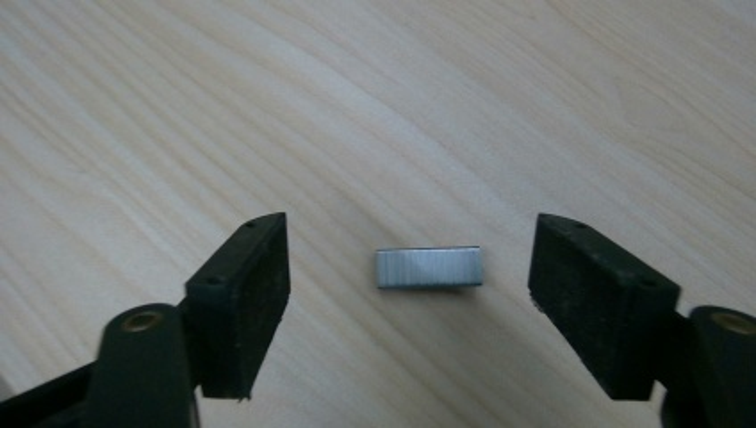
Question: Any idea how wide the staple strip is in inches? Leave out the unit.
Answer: 0.5

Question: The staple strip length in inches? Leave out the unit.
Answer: 1.4

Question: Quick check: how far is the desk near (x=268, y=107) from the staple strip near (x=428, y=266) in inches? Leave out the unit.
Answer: 3.4

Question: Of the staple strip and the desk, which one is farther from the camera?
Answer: desk

